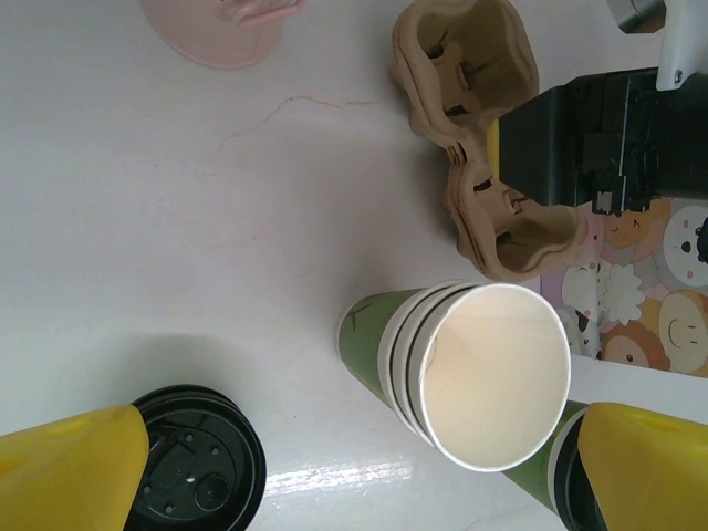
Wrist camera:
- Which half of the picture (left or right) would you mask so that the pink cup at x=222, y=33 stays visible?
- right
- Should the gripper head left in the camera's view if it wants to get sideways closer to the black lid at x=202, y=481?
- yes
